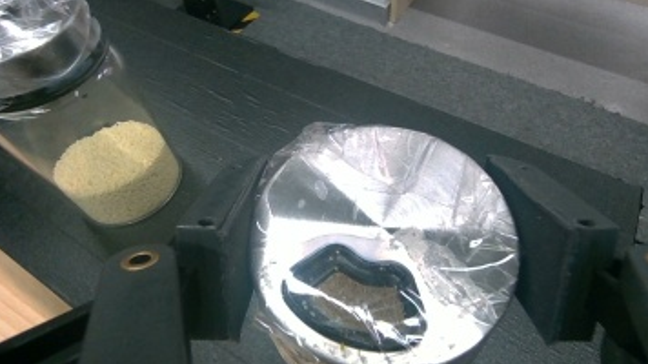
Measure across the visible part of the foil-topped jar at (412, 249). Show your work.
Real size ≈ 5.3 cm
Endpoints: (252, 249), (516, 249)
Apparent size = 516 - 252 = 264 px
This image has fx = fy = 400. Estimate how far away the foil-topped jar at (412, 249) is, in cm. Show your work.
Depth = focal length × real size / apparent size = 400 × 5.3 / 264 = 8.0 cm
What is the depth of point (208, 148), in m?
0.27
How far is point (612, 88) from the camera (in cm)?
146.8
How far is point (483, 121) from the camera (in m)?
1.42
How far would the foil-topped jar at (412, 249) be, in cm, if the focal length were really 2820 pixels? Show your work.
Depth = focal length × real size / apparent size = 2820 × 5.3 / 264 = 56.6 cm
